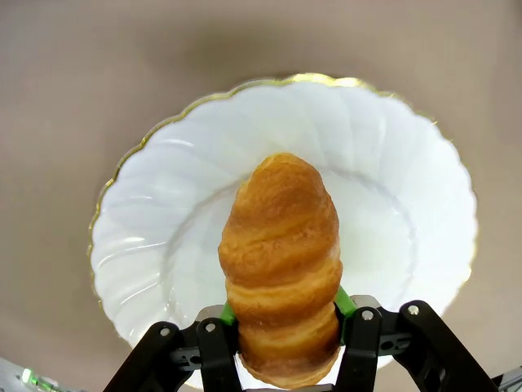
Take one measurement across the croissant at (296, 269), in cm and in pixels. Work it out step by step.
Real span ≈ 4.6 cm
Edges: (224, 275), (342, 266)
Span in pixels = √((342 - 224)² + (275 - 266)²) = 118 px
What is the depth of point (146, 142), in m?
0.109
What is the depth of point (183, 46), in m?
0.103
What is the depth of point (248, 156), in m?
0.115
